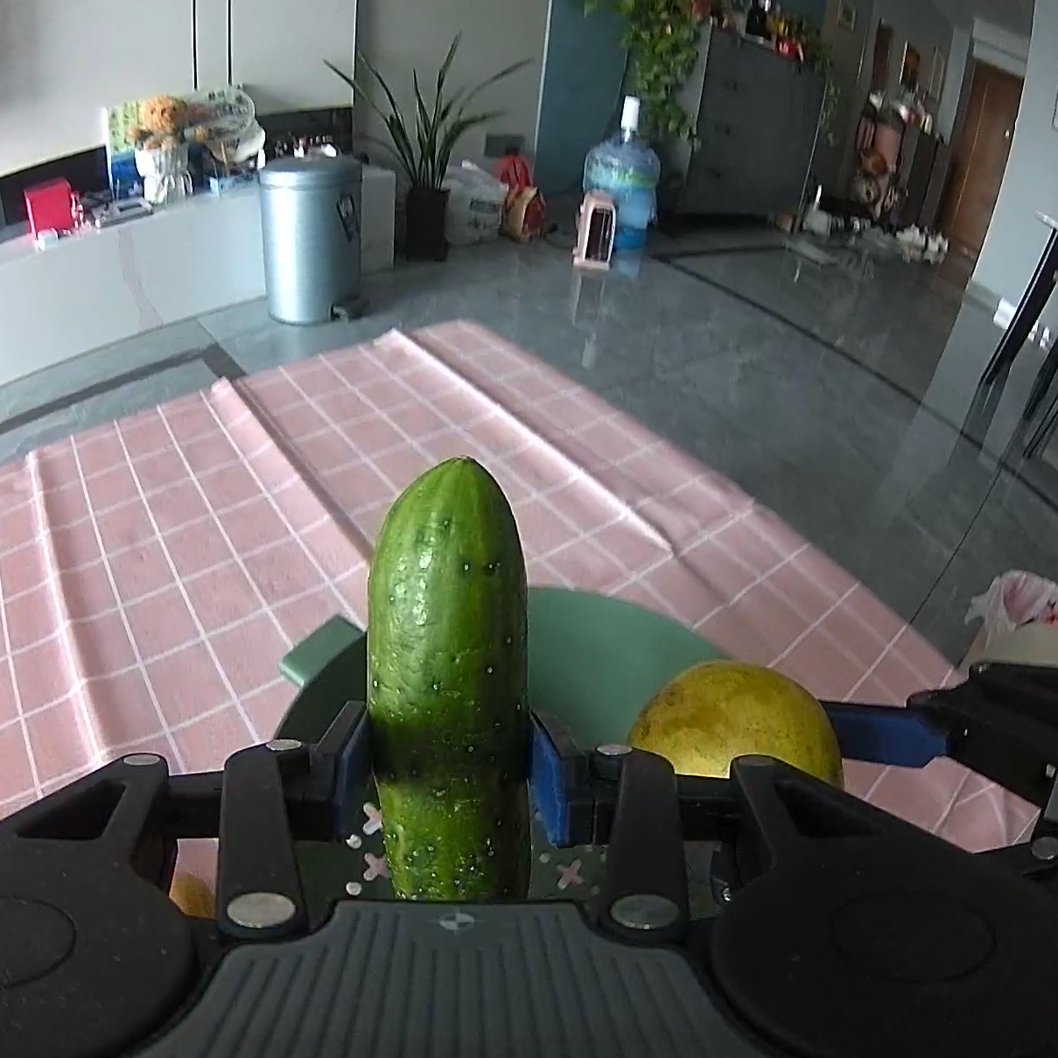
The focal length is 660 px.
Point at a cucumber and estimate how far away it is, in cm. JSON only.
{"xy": [447, 647], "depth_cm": 12.6}
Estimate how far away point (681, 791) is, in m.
0.09
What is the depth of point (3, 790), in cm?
25.2
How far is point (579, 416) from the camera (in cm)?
51.0
